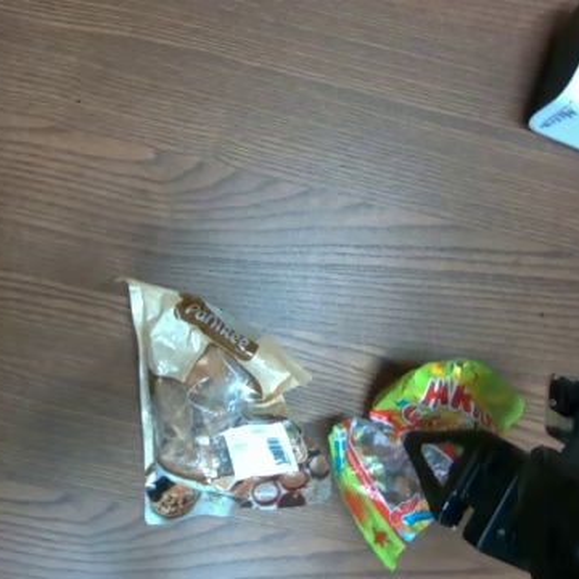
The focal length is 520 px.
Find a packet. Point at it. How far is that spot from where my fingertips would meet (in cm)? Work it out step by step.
Where the fingertips would meet: at (232, 476), depth ≈ 9.5 cm
Packet: at (232, 459), depth ≈ 39.2 cm
Forward = object depth - fingertip depth = 39.2 - 9.5 = 29.7 cm
Right of the fingertips ≈ -0.3 cm
Down from the fingertips ≈ 9.2 cm
Straight-line distance = √(forward² + right² + down²) = √(29.7² + (-0.3)² + 9.2²) = 31.1 cm
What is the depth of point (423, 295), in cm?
44.6
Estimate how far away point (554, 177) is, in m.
0.459
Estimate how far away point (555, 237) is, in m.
0.459
